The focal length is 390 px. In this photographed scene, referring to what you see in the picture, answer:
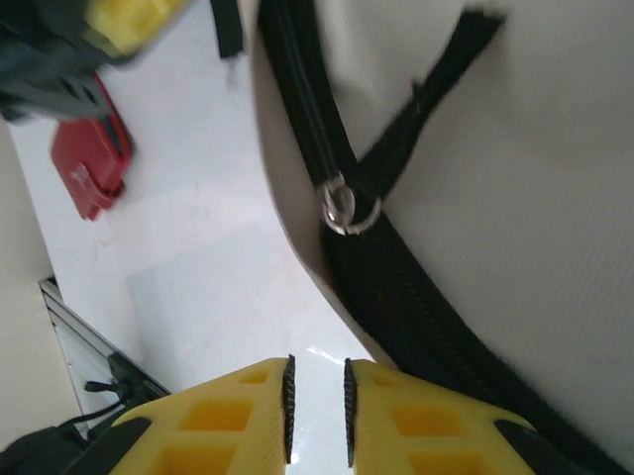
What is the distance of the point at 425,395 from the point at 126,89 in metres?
0.26

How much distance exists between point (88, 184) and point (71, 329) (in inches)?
13.45

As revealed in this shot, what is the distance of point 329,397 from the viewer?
22.4 centimetres

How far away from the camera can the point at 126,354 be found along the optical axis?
1.395 feet

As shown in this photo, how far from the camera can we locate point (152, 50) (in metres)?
0.22

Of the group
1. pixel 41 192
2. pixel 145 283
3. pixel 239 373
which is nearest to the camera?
pixel 239 373

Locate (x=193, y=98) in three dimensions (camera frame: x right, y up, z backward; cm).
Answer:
(-6.6, 7.6, -21.3)

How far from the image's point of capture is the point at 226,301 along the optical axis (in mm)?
260

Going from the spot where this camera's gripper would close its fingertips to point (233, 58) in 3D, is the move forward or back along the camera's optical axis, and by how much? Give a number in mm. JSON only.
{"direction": "forward", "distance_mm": 92}

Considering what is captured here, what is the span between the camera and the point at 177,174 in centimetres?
24.7

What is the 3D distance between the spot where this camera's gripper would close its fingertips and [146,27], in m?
0.10

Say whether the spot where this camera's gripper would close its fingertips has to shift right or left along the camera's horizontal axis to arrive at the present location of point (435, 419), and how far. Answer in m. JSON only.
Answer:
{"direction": "right", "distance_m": 0.021}

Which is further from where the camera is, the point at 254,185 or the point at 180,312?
the point at 180,312

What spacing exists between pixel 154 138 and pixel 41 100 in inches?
6.18

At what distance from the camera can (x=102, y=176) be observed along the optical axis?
27.7cm

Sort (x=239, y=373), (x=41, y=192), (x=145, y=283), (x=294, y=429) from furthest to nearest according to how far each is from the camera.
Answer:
(x=41, y=192) → (x=145, y=283) → (x=294, y=429) → (x=239, y=373)

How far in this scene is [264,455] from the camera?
5.7 cm

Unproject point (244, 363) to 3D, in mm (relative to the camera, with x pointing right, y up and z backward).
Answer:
(-49, -90, -272)

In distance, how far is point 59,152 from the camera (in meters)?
0.31

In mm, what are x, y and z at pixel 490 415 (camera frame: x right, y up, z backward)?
(30, -30, -65)

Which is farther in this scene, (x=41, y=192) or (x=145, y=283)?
(x=41, y=192)

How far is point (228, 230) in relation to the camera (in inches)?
9.13

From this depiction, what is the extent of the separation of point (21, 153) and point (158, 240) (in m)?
0.27

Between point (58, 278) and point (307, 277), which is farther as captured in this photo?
point (58, 278)

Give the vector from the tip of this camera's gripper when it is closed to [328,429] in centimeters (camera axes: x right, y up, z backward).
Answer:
(0.7, -8.4, -14.2)

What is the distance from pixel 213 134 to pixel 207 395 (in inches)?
6.65

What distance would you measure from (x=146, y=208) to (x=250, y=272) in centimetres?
11.0
